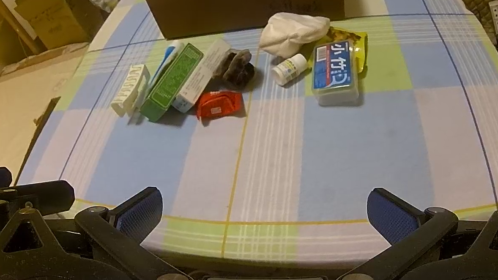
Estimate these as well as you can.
What size is the small red packet along its longest edge (millimetres)?

around 61 mm

What does the small red packet measure across (millimetres)?

About 34 mm.

Give the depth of the white carton at (191, 90) relative to the camera. (Unit: millimetres)

The camera is 423 mm from the white carton at (191, 90).

